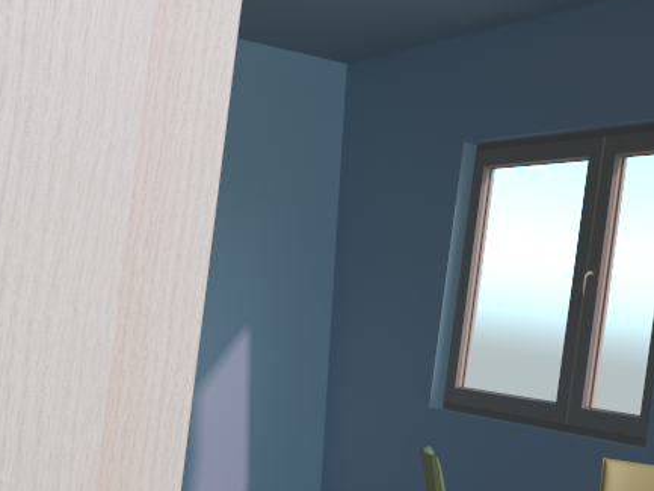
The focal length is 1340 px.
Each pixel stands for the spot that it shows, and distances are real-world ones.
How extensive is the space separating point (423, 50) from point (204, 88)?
639 centimetres

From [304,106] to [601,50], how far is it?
84.3 inches

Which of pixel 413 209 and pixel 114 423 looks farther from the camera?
pixel 413 209

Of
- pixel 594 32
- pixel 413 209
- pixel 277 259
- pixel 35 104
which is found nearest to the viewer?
pixel 35 104

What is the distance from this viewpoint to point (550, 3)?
5846 millimetres

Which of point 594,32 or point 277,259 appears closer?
point 594,32

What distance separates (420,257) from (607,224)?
4.19ft

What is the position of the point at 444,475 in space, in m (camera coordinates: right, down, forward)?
(0.55, 1.06, 6.16)

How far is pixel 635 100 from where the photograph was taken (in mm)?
5435

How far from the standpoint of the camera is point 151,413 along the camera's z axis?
1.87 ft

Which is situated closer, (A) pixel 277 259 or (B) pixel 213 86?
(B) pixel 213 86

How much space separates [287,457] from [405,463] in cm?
85

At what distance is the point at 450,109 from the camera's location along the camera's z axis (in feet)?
21.6

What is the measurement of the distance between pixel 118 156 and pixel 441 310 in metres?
5.90

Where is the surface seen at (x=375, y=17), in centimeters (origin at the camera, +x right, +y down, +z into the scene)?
(22, -106, 644)

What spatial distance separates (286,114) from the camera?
7.33m

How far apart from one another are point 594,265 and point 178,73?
5129 millimetres

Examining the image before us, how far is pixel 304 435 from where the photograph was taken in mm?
7125

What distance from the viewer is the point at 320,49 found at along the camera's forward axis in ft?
23.9

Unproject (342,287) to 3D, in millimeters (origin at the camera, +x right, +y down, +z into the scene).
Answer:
(81, 230, 7250)

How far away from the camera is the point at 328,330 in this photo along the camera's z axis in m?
7.29

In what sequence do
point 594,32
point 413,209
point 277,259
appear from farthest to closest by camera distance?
1. point 277,259
2. point 413,209
3. point 594,32

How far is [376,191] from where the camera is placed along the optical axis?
7.08 m
